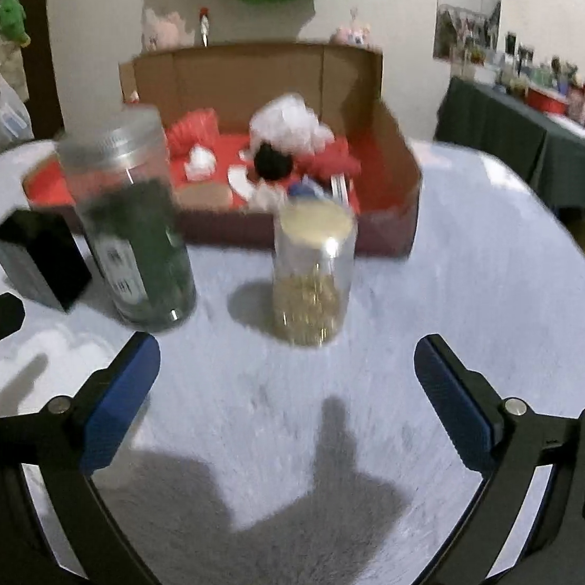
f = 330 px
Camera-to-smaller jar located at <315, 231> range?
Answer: ~14.9 cm
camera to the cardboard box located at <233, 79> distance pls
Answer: ~40.6 cm
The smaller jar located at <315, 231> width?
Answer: ~4.1 cm
